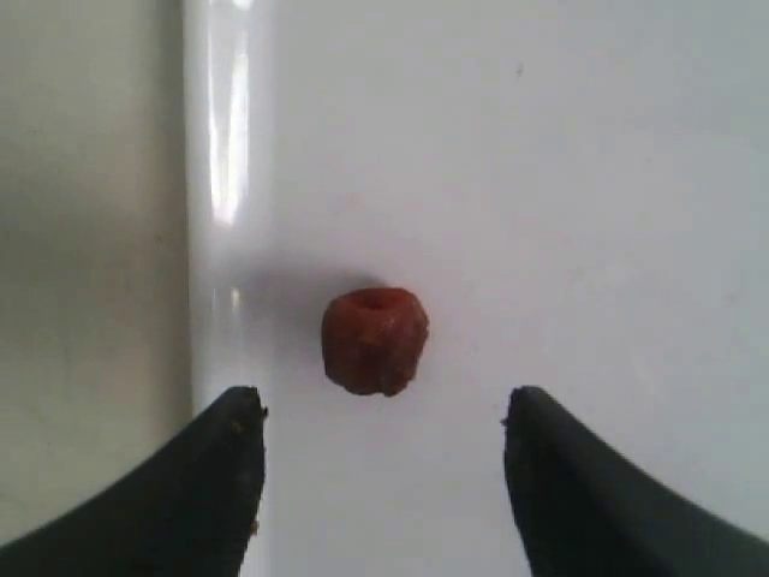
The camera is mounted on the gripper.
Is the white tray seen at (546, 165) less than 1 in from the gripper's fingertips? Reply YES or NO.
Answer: NO.
